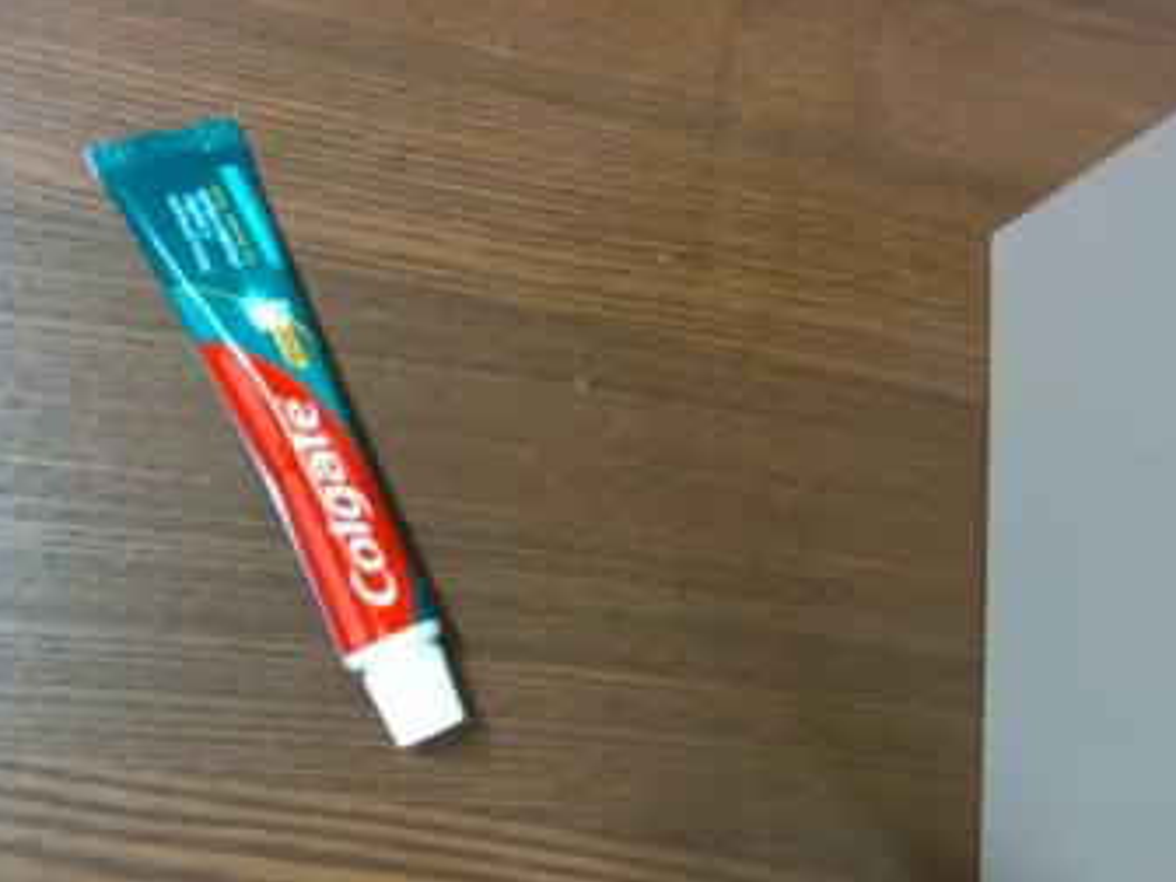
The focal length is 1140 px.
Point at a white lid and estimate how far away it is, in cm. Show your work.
Position in the image: (404, 677)
Edge pixels: (394, 648), (436, 733)
Size in pixels = √((436 − 394)² + (733 − 648)²) = 95 px
Physical size ≈ 2.0 cm
Distance from the camera = focal length × physical size / size in pixels = 1140 × 2.0 / 95 = 24.0 cm
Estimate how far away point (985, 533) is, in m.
0.282
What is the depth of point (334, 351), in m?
0.258
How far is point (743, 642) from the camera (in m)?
0.270
